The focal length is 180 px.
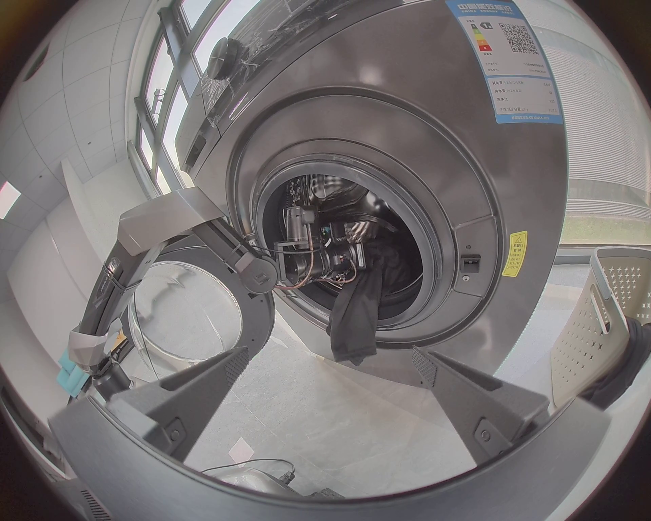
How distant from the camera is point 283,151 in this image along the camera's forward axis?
0.195 meters

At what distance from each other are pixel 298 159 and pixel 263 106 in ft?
0.255

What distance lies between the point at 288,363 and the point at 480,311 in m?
0.719

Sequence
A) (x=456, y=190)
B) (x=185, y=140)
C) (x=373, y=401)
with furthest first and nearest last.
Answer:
(x=373, y=401)
(x=185, y=140)
(x=456, y=190)

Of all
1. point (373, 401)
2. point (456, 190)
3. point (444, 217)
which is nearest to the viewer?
point (456, 190)

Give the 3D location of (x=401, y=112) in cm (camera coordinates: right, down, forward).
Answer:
(6.2, -12.1, 11.1)

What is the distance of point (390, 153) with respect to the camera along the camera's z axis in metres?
0.143

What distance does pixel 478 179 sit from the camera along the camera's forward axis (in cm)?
11.1

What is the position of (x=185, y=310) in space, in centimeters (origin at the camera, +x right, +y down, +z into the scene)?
(-32.8, 11.8, 33.5)

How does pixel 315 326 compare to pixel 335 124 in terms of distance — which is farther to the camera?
pixel 315 326

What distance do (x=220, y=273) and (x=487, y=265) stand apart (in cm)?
44.9

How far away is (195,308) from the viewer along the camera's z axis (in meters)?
0.342

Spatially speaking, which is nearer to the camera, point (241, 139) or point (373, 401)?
point (241, 139)

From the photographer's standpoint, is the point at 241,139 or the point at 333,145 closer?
the point at 333,145

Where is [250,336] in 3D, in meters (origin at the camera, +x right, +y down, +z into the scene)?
(-0.200, 0.203, 0.421)

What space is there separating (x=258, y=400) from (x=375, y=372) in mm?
478

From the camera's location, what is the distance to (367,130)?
0.137 meters

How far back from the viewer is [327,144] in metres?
0.166

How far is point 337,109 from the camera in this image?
0.438ft

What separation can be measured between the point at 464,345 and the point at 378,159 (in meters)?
0.310

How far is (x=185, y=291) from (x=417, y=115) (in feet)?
1.573

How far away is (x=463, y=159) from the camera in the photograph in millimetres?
109

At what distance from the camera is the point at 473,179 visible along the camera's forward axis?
0.374 feet
